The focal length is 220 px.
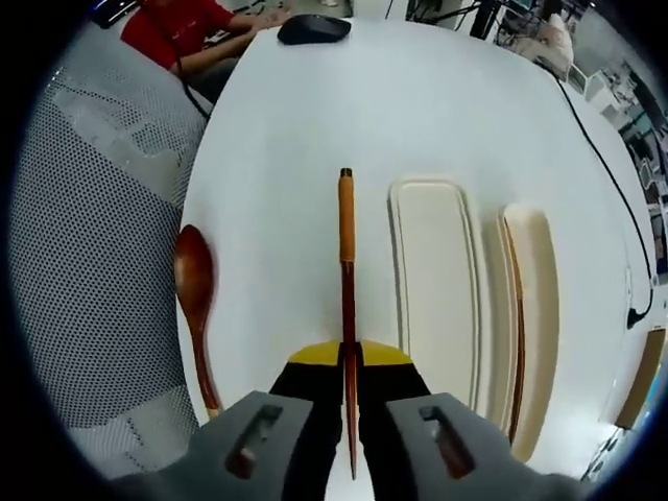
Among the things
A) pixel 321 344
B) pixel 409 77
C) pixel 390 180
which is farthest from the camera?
pixel 409 77

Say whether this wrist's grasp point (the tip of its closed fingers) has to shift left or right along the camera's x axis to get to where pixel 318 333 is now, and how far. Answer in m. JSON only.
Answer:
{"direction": "left", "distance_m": 0.028}

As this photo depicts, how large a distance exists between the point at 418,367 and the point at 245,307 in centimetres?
11.7

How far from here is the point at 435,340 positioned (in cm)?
12.1

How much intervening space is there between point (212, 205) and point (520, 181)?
25.8 cm

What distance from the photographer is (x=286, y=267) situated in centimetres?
13.4

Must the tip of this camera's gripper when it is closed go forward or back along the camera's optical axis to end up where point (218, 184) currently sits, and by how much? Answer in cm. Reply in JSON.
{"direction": "forward", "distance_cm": 2.2}

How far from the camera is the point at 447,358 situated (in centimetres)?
11.8

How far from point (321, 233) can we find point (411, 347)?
9.1 cm

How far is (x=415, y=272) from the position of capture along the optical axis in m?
0.131

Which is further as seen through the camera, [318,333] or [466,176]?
[466,176]

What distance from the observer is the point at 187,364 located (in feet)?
0.390

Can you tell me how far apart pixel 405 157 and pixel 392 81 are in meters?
0.097

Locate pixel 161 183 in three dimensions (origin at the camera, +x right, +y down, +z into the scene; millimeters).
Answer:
(-162, -53, 137)

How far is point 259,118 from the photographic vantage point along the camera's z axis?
0.535 ft

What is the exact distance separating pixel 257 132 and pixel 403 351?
7.81 inches

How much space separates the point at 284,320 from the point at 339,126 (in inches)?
5.78

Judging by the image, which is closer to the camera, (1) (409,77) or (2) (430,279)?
(2) (430,279)

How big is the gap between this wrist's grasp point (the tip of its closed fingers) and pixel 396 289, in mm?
34

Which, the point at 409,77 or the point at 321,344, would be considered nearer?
the point at 321,344

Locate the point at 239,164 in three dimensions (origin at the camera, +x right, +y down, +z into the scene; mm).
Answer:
(-84, -63, 153)

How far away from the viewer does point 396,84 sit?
0.170m

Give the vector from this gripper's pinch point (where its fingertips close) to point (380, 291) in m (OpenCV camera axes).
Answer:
(0.009, -0.027, 0.002)

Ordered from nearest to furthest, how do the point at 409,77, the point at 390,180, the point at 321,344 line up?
1. the point at 321,344
2. the point at 390,180
3. the point at 409,77

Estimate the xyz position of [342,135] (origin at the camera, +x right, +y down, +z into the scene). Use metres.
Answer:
(-0.002, -0.083, 0.155)

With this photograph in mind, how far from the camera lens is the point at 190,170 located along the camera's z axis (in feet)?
0.546

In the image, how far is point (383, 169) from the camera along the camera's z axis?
5.79 inches
